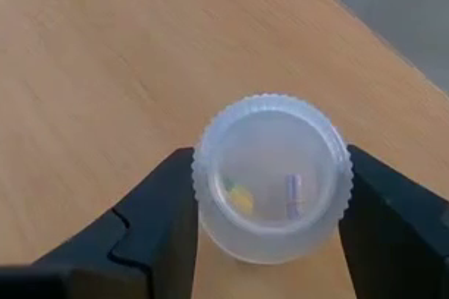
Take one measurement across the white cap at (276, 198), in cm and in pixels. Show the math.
True size ≈ 3.2 cm
Endpoints: (256, 95), (289, 258)
Size in pixels = √((289 - 256)² + (258 - 95)²) = 166 px
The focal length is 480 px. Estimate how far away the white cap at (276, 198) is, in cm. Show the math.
Distance from the camera = focal length × true size / size in pixels = 480 × 3.2 / 166 = 9.3 cm
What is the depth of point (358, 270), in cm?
8.7
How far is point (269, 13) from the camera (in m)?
0.17
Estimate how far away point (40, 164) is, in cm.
14.9
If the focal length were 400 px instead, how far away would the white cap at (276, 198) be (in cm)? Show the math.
Distance from the camera = focal length × true size / size in pixels = 400 × 3.2 / 166 = 7.7 cm
